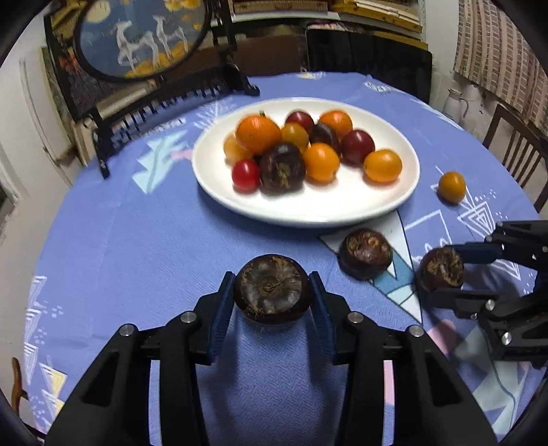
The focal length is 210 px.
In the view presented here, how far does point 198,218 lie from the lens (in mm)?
198

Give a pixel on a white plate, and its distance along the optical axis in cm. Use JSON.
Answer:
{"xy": [343, 206], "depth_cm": 18.2}

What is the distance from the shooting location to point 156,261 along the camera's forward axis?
17.1cm

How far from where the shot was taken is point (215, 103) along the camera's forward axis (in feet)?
1.41

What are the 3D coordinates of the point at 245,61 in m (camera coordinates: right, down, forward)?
(-0.140, -0.891, 0.890)

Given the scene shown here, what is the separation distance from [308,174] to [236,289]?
134 mm

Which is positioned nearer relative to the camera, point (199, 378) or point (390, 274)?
point (199, 378)

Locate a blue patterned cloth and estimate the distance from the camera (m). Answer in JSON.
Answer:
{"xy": [137, 240], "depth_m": 0.189}

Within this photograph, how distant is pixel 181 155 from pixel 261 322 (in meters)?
0.27

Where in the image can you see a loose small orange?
(452, 186)

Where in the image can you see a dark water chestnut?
(272,288)

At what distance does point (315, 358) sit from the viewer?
0.373 feet

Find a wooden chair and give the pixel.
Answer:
(516, 154)

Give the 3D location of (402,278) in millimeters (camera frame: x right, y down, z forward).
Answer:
(105, 42, 140)

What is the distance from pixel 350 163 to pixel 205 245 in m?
0.18

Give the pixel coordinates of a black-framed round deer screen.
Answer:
(137, 40)

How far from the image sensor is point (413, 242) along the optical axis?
0.517ft

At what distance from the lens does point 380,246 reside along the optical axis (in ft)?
0.45

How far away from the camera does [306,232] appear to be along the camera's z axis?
0.18 m

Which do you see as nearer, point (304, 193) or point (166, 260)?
point (166, 260)

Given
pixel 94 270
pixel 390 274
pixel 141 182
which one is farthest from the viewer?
pixel 141 182

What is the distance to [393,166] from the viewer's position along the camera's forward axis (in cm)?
17.4

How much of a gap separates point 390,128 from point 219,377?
32.2cm
